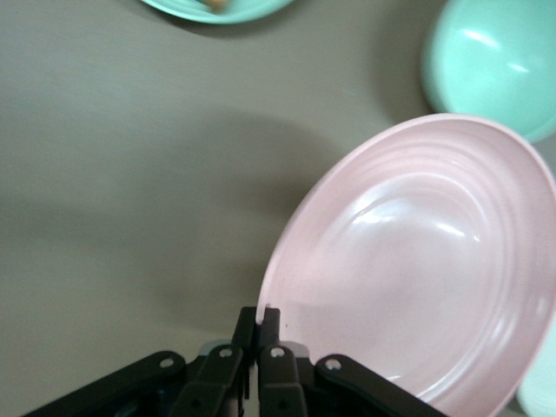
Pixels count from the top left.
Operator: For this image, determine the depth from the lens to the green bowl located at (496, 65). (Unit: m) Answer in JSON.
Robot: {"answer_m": 0.303}
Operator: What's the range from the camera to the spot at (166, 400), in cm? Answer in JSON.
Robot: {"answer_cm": 10.8}
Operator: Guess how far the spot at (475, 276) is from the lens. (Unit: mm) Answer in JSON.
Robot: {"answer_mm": 196}
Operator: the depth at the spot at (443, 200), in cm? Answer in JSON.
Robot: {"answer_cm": 17.7}
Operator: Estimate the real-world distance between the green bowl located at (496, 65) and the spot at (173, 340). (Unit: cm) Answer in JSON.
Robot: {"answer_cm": 39.3}
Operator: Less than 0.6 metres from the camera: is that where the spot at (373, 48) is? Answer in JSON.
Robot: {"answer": true}
